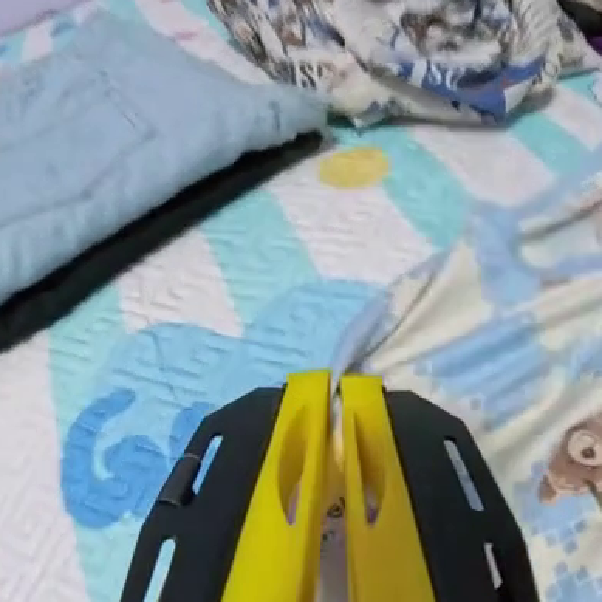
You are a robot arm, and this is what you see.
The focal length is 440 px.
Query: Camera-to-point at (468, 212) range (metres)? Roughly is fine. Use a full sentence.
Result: The distance from the camera to the point at (468, 212) comes out to 0.34 metres.
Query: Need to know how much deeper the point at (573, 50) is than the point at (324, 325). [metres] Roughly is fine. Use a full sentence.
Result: Subtracting the depth of the point at (324, 325) from that of the point at (573, 50) gives 0.13 metres.
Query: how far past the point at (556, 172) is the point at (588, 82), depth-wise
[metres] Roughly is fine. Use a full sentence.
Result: The point at (588, 82) is more remote from the camera than the point at (556, 172) by 0.11 metres.
